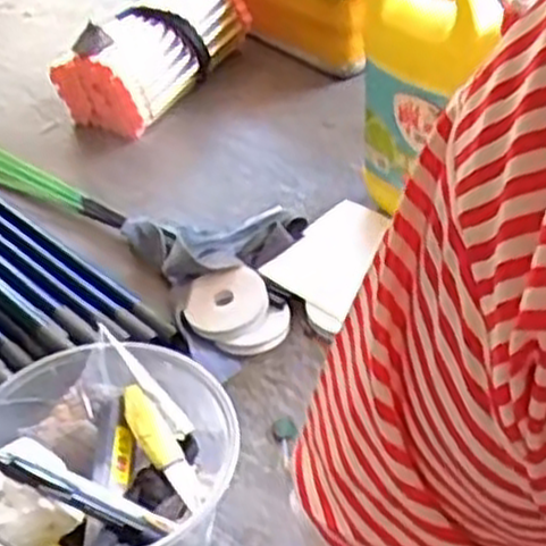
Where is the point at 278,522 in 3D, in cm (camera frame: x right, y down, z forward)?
(0.3, 16.2, 58.0)

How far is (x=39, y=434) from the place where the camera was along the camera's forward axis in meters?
0.582

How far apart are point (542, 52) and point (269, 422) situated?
44.7 cm

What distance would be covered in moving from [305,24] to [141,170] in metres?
0.273

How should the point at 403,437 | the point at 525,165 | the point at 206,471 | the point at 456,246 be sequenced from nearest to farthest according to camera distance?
the point at 525,165 → the point at 456,246 → the point at 403,437 → the point at 206,471

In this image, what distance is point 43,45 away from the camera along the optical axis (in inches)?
47.31

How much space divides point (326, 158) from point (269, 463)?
15.14 inches

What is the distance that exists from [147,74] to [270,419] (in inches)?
17.83

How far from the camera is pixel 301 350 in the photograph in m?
0.700

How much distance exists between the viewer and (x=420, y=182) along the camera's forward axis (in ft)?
0.942

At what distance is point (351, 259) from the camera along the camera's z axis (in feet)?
2.583

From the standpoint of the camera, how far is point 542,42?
23.5 cm

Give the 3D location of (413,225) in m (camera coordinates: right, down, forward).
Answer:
(0.044, -0.015, 0.289)

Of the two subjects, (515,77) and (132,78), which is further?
(132,78)

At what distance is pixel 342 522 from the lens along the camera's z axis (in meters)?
0.333

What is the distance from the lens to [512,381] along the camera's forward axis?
0.230 m

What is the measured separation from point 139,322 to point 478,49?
325mm

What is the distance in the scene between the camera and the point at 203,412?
583mm

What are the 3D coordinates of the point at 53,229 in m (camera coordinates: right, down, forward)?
(-0.203, -0.039, 0.837)

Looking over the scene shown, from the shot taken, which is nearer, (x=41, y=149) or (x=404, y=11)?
(x=404, y=11)

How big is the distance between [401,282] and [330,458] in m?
0.086

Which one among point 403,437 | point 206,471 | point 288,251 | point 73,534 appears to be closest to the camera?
point 403,437

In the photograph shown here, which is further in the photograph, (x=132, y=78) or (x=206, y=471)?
(x=132, y=78)
